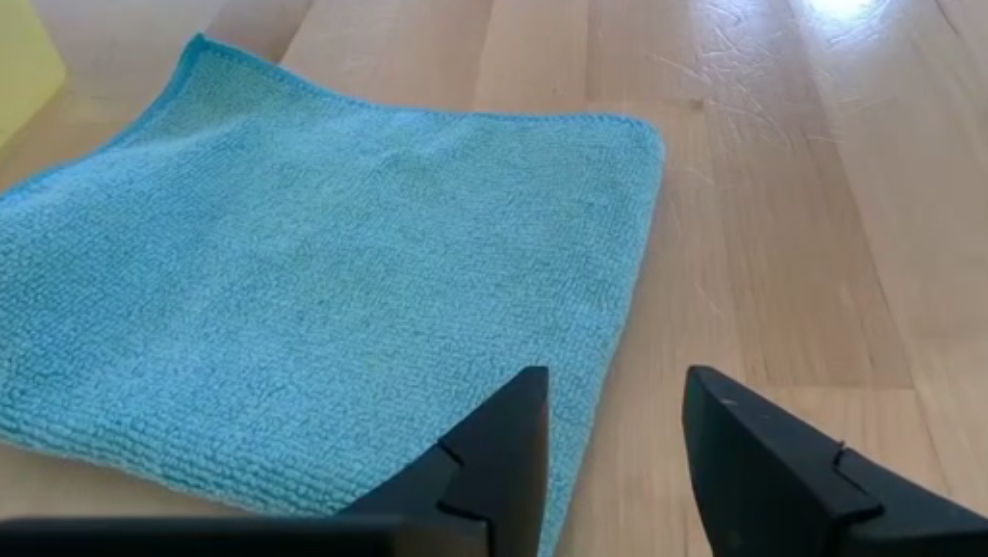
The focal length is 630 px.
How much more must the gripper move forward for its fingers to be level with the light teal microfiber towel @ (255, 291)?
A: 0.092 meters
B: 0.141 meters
A
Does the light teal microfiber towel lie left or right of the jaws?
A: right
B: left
B
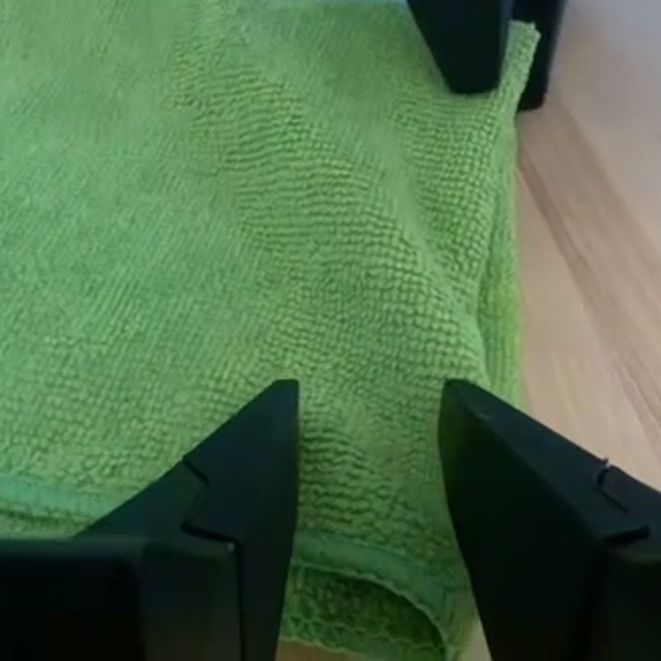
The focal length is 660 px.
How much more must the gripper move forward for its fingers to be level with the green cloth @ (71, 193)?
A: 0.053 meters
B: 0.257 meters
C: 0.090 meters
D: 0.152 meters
A
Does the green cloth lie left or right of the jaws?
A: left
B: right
A
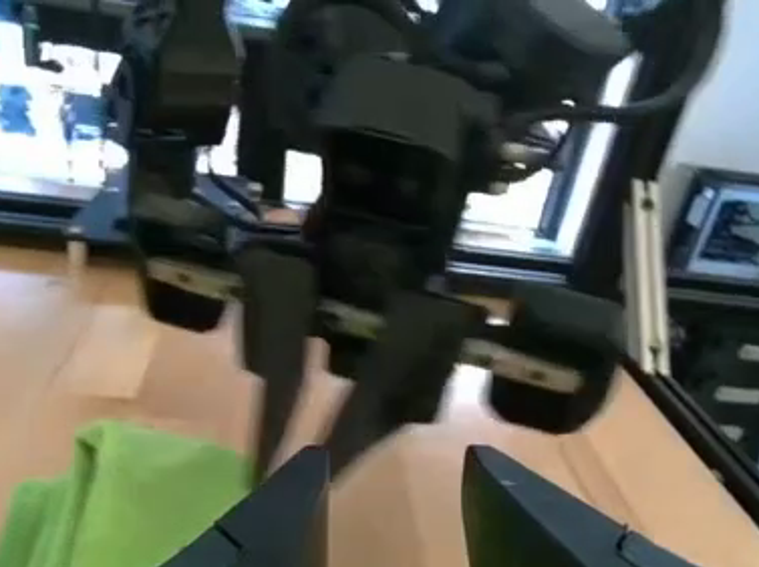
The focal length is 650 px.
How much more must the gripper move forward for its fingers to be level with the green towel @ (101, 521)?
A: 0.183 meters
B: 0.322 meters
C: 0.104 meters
C
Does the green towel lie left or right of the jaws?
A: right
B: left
B
